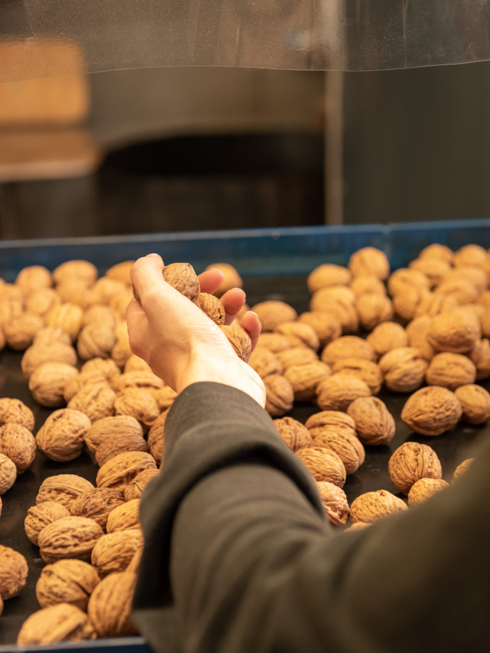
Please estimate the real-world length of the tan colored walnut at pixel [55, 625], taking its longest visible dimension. approximately 0.041 meters
